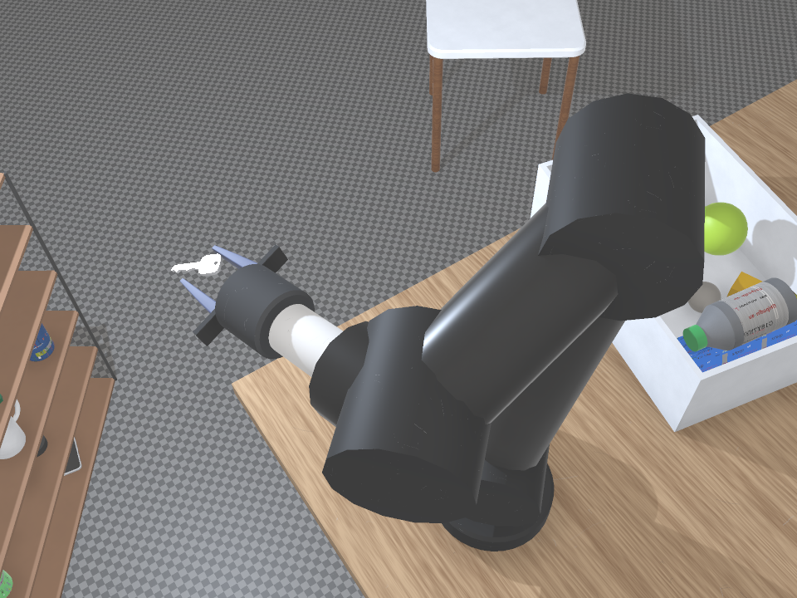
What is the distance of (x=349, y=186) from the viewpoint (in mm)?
2621

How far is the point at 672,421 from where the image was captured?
1022 millimetres

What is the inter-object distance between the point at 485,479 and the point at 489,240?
1.694 metres

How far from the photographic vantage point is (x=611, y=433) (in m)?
1.027

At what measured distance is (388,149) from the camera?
2723 mm

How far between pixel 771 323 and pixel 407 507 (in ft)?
2.007

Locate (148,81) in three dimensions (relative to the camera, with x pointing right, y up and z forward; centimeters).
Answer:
(-89.0, 77.2, 296.0)

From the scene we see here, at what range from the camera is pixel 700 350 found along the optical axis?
3.363 feet

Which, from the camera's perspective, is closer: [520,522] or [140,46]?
[520,522]

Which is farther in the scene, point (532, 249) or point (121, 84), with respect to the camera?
point (121, 84)

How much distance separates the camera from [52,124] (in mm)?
2829

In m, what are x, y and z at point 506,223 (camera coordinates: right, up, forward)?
(0.327, 0.227, 2.512)

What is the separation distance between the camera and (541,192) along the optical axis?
3.831ft

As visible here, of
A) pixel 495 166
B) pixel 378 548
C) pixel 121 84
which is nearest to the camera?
pixel 378 548

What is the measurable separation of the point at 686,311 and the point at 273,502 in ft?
3.887

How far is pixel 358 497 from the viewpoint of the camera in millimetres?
590

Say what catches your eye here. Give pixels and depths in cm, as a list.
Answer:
- ball (705, 296): 110.2 cm
- bottle (744, 316): 98.4 cm

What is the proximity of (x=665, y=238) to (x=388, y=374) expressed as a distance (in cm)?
19.8
